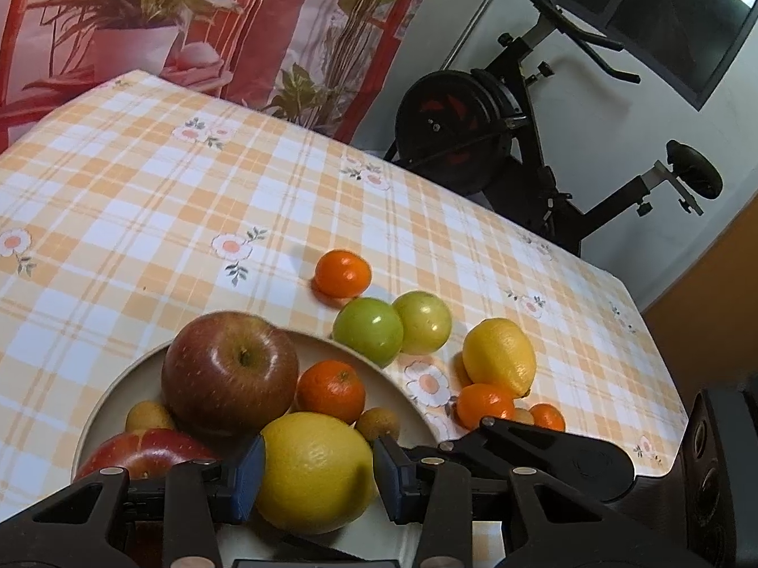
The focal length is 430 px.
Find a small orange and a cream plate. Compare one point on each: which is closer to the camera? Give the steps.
Small orange: pixel (341, 272), depth ≈ 29.4 cm
Cream plate: pixel (372, 538), depth ≈ 20.9 cm
Depths: 20.9 < 29.4
Closer to the camera: cream plate
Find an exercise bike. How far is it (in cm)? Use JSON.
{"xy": [457, 121], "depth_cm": 123.5}
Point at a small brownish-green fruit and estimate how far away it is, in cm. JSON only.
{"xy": [378, 420], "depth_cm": 22.5}
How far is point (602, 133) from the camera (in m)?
1.09
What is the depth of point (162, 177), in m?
0.33
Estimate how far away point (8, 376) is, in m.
0.19
